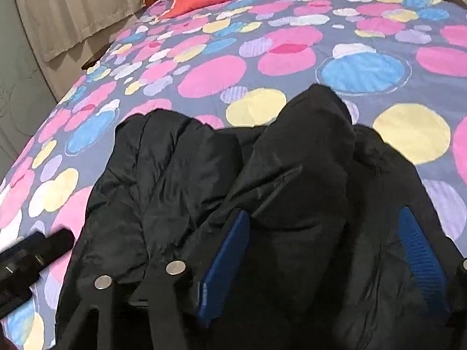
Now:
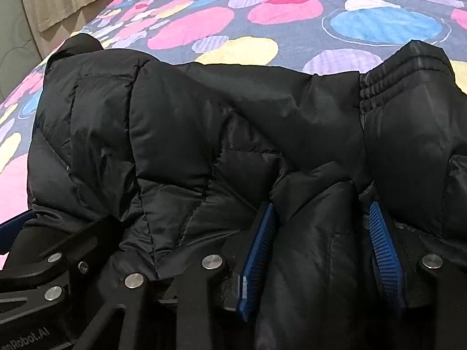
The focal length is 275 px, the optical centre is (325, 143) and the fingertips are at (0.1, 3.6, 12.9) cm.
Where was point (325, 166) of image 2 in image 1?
[308, 199]
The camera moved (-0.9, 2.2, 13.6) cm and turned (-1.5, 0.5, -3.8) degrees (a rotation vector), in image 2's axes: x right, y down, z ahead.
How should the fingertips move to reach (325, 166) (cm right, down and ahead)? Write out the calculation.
Same point in image 1: (308, 199)
Lens distortion: too large to triangulate
Estimated depth: about 11.8 cm
Right of the camera = (x - centre x) * depth / focal length = (325 - 325) * 11.8 / 275 = 0.0 cm
Down from the camera = (y - centre y) * depth / focal length = (166 - 143) * 11.8 / 275 = 1.0 cm
From the fingertips = (right, down, depth) - fingertips = (0.0, 1.0, 11.8) - (0.1, 3.6, 12.9) = (-0.1, -2.6, -1.1) cm
Would the fingertips close on that exact spot? no
